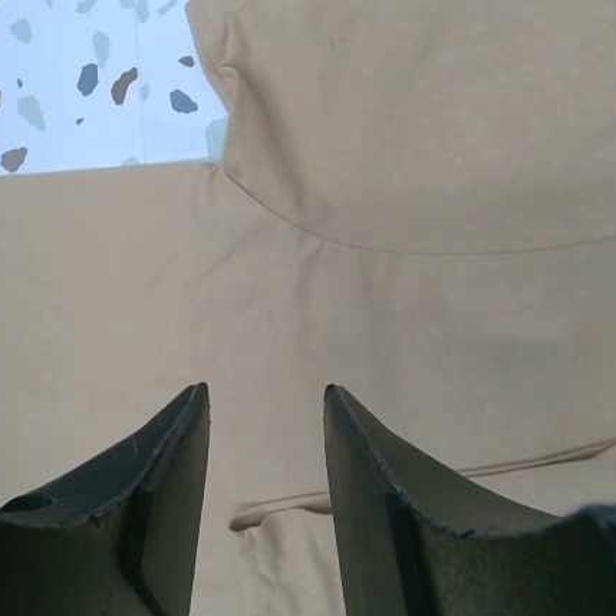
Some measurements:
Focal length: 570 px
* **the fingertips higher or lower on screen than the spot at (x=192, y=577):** higher
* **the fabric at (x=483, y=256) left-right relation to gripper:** right
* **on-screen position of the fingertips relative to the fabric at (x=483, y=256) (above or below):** below
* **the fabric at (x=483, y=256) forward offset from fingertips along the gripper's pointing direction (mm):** 81
